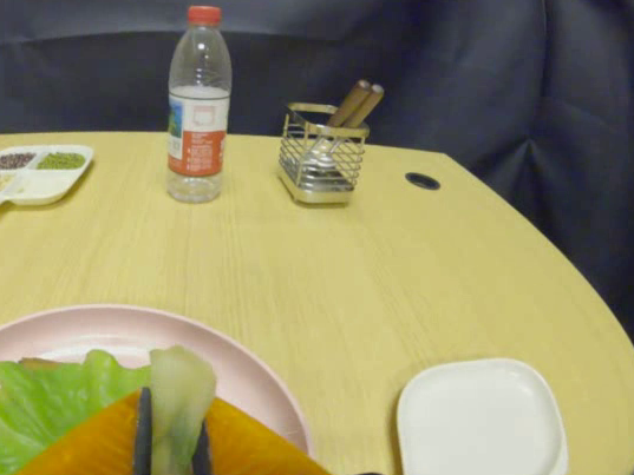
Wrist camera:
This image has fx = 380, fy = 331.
Q1. Work out how far the point at column 195, row 32 is from the camera's viewpoint.
A1. approx. 297 millimeters

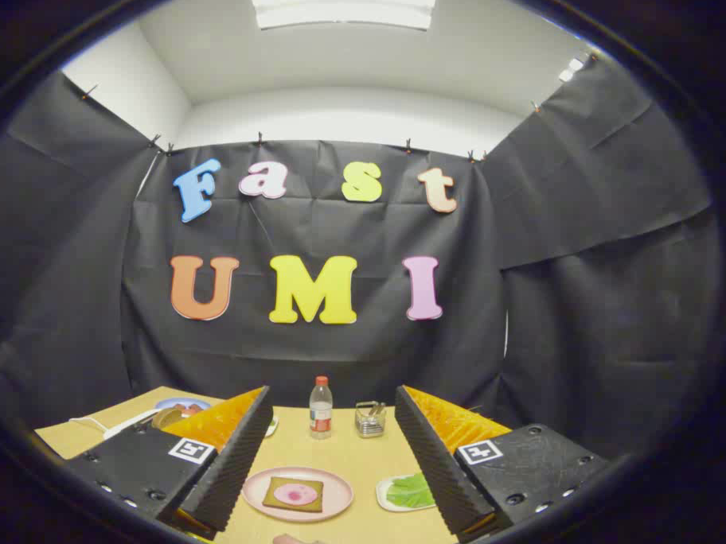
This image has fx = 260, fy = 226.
Q2. Work out how far the small metal basket at column 370, row 420 is from the camera's viewpoint.
A2. approx. 590 millimeters

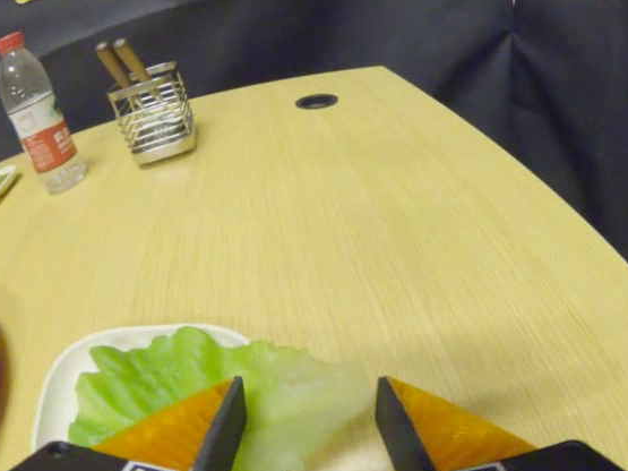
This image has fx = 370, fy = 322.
Q3. Work out how far the white tray at column 65, row 376 is from the camera's viewpoint.
A3. approx. 160 millimeters

